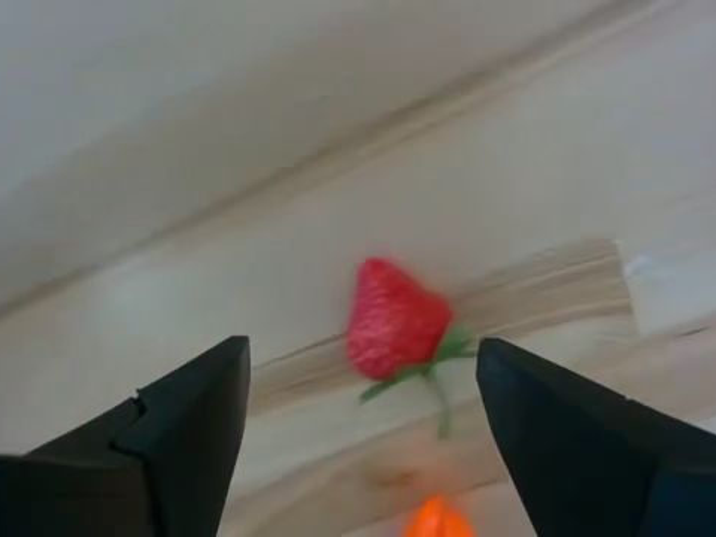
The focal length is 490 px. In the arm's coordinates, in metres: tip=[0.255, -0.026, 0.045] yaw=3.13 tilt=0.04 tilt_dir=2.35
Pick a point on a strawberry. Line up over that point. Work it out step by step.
Strawberry: pixel (402, 336)
Spot straight below the gripper: (347, 263)
Gap right in the picture: about 0.016 m
Gap up in the picture: about -0.020 m
Picture right, in the arm's axes = (cos(yaw), sin(yaw)) = (cos(3.13), sin(3.13)) = (-1.000, 0.012)
Picture up, in the arm's axes = (-sin(yaw), cos(yaw)) = (-0.012, -1.000)
Move = gap right * picture right + gap up * picture up = 0.016 * (-1.000, 0.012) + (-0.020) * (-0.012, -1.000) = (-0.016, 0.020) m
Target = tip + move = (0.255, -0.026) + (-0.016, 0.020) = (0.239, -0.006) m
Distance to move = sqrt((-0.016)^2 + 0.020^2) = 0.026 m
Lined up before moving (within 0.02 m)? 0.026 >= 0.02, so no
